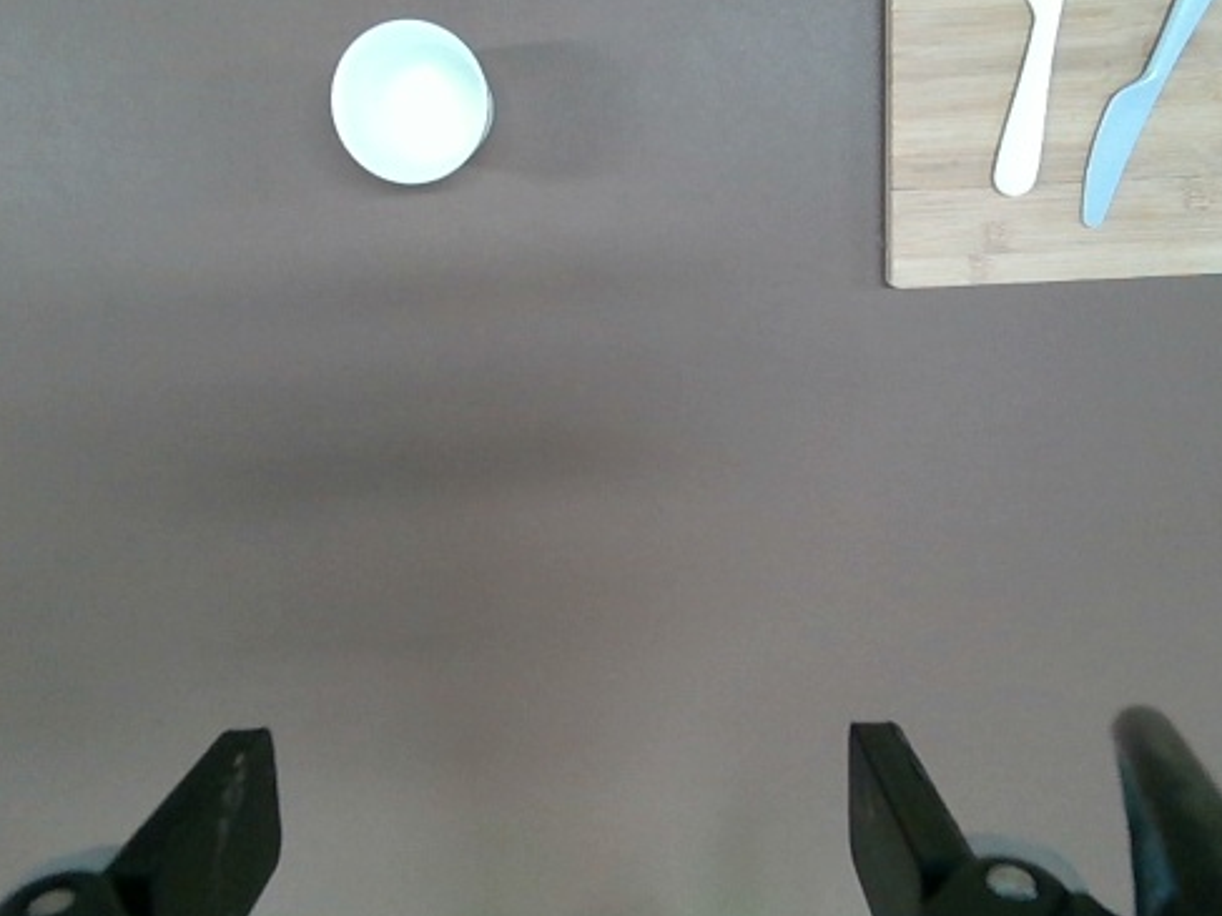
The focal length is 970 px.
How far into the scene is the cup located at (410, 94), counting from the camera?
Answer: About 48.3cm.
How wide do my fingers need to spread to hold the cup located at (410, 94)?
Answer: Probably around 7.6cm.
